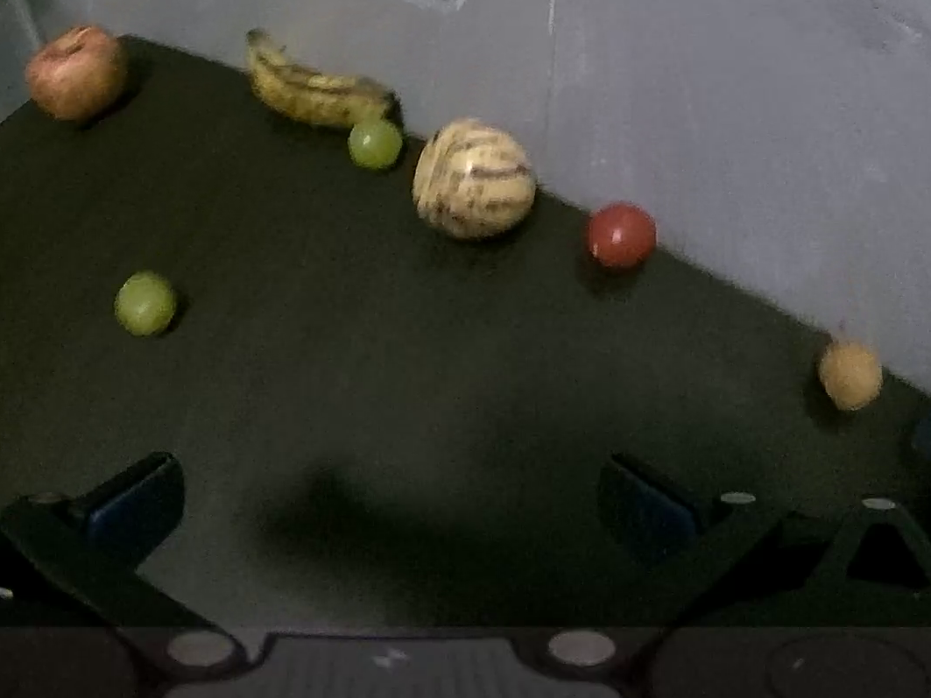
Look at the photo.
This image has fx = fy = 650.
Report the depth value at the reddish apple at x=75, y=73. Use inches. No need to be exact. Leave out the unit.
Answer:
14
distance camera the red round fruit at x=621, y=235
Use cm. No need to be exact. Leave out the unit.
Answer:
26
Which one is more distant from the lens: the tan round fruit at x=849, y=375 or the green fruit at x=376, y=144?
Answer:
green fruit
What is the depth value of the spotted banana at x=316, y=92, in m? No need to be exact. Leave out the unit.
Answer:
0.33
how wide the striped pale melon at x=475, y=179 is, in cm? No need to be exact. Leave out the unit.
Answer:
5
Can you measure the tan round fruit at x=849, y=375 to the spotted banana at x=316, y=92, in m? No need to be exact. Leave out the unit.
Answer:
0.29
